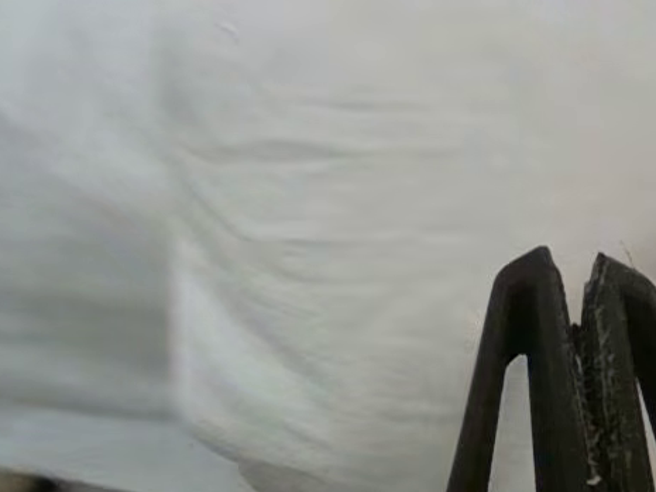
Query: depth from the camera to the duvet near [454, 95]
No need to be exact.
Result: 0.30 m
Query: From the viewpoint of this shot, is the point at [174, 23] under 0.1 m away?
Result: no
